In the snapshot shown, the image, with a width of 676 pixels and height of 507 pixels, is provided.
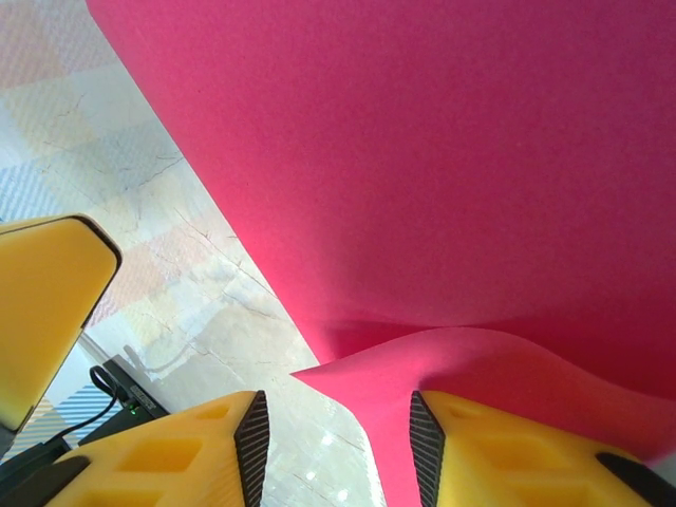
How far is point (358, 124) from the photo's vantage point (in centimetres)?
6.6

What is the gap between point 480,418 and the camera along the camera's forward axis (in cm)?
7.4

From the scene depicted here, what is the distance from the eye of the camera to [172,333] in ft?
0.707

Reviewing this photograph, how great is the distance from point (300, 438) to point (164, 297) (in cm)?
8.9

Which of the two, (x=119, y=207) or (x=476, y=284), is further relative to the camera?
(x=119, y=207)

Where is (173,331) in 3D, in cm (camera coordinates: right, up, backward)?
(-8.1, -3.9, -21.1)

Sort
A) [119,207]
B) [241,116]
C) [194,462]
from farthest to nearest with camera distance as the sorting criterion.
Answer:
[119,207]
[241,116]
[194,462]

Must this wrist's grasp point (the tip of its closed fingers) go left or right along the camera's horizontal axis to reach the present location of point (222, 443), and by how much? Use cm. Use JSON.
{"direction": "left", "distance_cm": 1.9}

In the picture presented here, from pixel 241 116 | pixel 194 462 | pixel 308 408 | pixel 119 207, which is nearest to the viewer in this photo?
pixel 194 462

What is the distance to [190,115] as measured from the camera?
9.6cm

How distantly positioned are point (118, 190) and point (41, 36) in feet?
0.178

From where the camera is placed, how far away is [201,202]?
0.117 metres

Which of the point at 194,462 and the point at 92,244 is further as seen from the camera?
the point at 92,244

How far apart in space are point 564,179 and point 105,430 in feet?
1.484

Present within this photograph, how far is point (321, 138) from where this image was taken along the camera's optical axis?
0.239ft

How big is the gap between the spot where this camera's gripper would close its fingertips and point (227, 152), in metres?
0.064

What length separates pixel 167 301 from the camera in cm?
19.1

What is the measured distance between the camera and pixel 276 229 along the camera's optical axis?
98mm

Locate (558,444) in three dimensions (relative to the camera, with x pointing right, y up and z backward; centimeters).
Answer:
(3.6, -3.0, -6.5)

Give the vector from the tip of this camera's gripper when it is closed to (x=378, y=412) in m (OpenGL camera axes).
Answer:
(0.010, -0.005, -0.013)

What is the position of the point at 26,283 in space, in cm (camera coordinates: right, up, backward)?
(-6.1, -0.6, -8.2)

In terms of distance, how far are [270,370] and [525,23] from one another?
0.129 meters

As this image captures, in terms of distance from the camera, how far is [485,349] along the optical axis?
0.071 meters

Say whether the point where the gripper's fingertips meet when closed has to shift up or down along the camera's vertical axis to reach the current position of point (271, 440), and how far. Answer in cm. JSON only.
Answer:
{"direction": "down", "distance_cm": 5.2}

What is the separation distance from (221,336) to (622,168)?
0.148 metres
